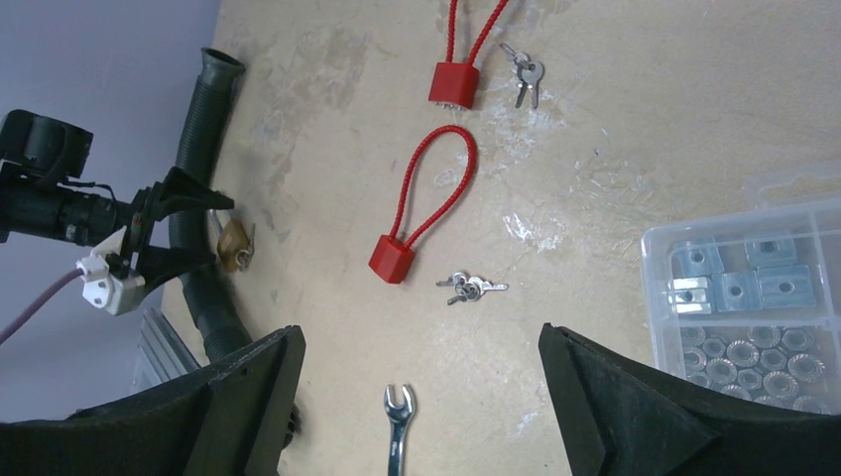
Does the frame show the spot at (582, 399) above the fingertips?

No.

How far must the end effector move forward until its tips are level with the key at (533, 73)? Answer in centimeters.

21.3 cm.

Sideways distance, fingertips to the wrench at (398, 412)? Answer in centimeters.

2.4 cm to the left.

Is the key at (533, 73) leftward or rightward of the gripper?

Right.

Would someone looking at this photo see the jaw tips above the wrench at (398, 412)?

Yes.

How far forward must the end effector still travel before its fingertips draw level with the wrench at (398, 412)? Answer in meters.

0.064 m.

